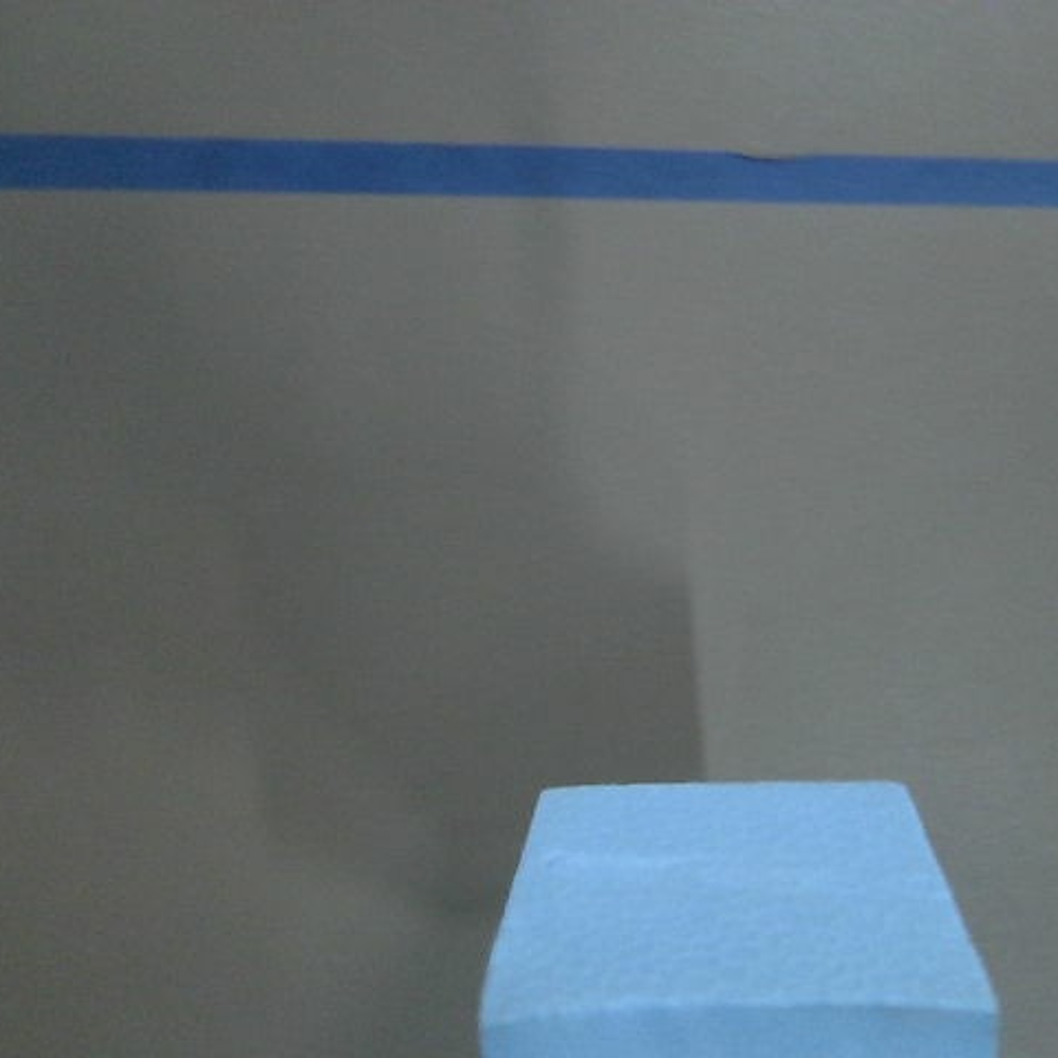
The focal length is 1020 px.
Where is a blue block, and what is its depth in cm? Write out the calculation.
Pixel: (695, 920)
Edge pixels: (503, 920), (959, 920)
Size in pixels = 959 − 503 = 456 px
True size ≈ 5.9 cm
Distance = focal length × true size ÷ size in pixels = 1020 × 5.9 ÷ 456 = 13.2 cm
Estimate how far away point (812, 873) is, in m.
0.14
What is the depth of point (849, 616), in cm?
24.0
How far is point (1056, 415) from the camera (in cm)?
24.0
